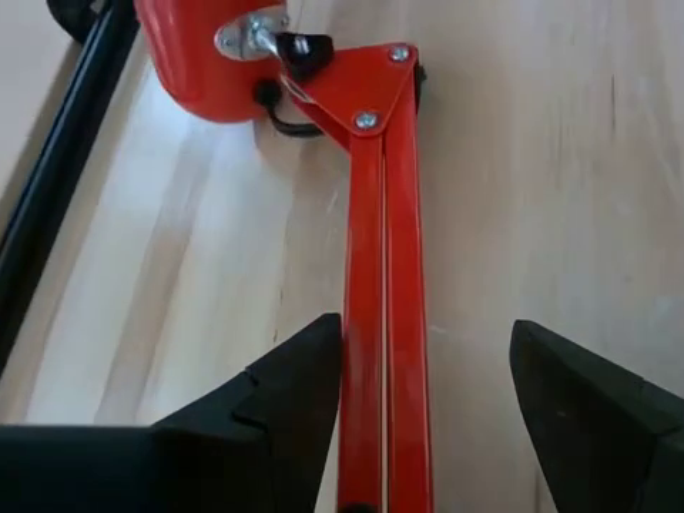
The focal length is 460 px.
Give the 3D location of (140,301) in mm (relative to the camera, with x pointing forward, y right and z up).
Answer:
(221, -92, -21)

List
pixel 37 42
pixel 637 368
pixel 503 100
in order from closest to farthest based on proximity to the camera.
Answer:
pixel 637 368, pixel 503 100, pixel 37 42

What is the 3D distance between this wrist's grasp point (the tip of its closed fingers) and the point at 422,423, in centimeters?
2.1

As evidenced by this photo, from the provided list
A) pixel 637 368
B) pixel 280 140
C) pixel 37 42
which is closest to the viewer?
pixel 637 368

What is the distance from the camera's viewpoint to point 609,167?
122 mm

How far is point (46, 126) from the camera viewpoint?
376 millimetres

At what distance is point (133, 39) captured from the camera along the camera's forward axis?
13.98 inches

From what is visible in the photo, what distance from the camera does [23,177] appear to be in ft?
1.18

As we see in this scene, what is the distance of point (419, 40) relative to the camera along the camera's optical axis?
0.18 metres

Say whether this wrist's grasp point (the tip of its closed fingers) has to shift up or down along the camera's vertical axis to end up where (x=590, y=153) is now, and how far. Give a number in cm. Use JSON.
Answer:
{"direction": "up", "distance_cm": 5.0}

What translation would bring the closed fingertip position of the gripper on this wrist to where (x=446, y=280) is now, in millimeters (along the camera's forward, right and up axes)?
(29, 11, 13)

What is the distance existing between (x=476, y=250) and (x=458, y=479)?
0.208 ft

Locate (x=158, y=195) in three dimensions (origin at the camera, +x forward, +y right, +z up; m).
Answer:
(0.249, -0.094, 0.031)

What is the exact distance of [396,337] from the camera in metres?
0.10

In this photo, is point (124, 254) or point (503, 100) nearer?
point (503, 100)

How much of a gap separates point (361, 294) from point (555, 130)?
0.08 meters

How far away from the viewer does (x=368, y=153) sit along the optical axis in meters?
0.13

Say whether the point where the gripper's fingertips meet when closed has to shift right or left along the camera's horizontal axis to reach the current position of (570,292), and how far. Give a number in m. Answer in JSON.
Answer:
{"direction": "right", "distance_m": 0.039}

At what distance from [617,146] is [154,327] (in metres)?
0.19

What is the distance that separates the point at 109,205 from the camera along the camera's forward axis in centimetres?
27.7

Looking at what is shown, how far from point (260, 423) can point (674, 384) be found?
0.09 meters

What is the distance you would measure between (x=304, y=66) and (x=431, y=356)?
0.10 meters

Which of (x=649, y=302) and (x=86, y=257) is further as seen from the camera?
(x=86, y=257)

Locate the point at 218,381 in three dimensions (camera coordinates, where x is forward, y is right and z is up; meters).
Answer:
(0.174, -0.045, -0.046)

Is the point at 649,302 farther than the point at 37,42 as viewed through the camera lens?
No

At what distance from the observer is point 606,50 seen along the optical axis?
0.446ft

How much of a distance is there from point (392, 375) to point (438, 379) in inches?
1.34
